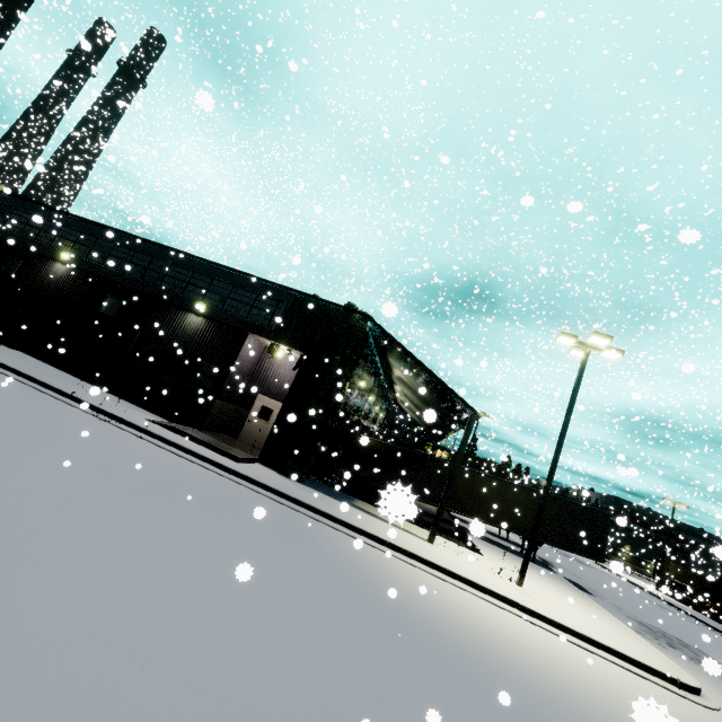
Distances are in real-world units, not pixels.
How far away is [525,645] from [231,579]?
7099 millimetres

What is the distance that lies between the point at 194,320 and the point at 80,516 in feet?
43.6

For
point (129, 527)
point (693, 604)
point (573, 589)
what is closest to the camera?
point (129, 527)

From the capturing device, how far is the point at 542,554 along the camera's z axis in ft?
97.0

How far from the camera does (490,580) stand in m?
12.0

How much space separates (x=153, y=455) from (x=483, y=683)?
10152 mm

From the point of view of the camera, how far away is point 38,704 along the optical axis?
2.86 m

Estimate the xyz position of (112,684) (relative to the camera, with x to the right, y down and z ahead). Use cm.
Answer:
(-226, 293, 328)

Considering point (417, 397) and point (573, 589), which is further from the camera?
point (417, 397)

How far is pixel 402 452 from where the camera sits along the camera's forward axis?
22.8 m

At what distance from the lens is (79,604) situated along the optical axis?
4.05 metres

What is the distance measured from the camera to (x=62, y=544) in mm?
4977

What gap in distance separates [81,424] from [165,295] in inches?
360

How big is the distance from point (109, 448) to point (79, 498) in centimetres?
401

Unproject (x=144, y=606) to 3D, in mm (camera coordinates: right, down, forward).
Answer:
(-2656, 3016, 4438)

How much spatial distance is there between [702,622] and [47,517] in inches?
1679

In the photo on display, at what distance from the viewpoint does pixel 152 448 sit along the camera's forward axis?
11836 millimetres

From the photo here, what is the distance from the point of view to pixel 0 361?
1394 centimetres

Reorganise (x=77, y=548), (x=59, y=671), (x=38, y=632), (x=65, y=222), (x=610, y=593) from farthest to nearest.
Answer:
(x=610, y=593), (x=65, y=222), (x=77, y=548), (x=38, y=632), (x=59, y=671)

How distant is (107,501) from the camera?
22.3 feet

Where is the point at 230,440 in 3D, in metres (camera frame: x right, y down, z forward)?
(-6.11, 3.73, 16.92)

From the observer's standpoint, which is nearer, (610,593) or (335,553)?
(335,553)

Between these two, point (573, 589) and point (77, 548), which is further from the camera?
point (573, 589)
